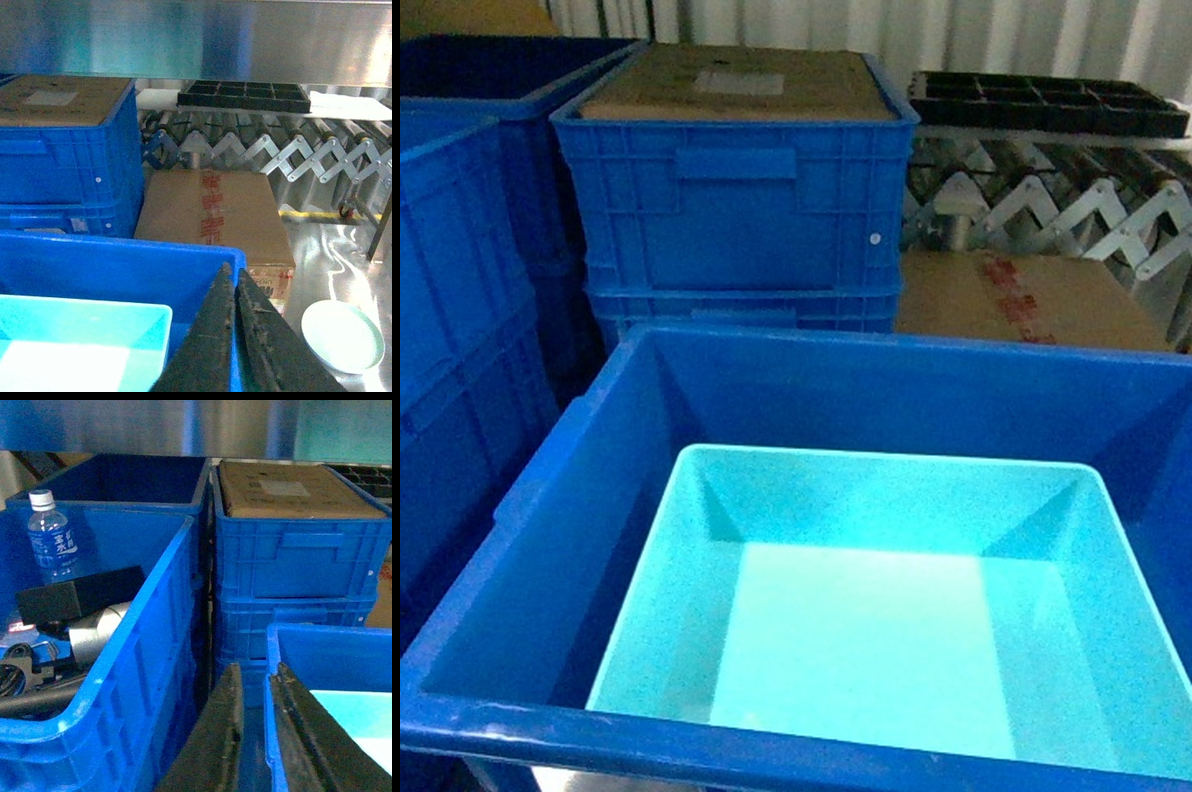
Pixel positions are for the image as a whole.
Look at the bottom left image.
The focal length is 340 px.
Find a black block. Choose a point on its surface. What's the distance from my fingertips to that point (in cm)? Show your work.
Where the fingertips would meet: pixel (255, 678), depth ≈ 10.0 cm
Black block: pixel (83, 594), depth ≈ 44.9 cm
Ahead = object depth - fingertip depth = 44.9 - 10.0 = 34.9 cm
Right of the fingertips ≈ -19.7 cm
Down from the fingertips ≈ -3.2 cm
Total distance = √(ahead² + right² + down²) = √(34.9² + (-19.7)² + (-3.2)²) = 40.2 cm
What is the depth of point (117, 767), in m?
0.312
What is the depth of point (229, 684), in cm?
8.8
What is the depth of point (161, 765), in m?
0.496
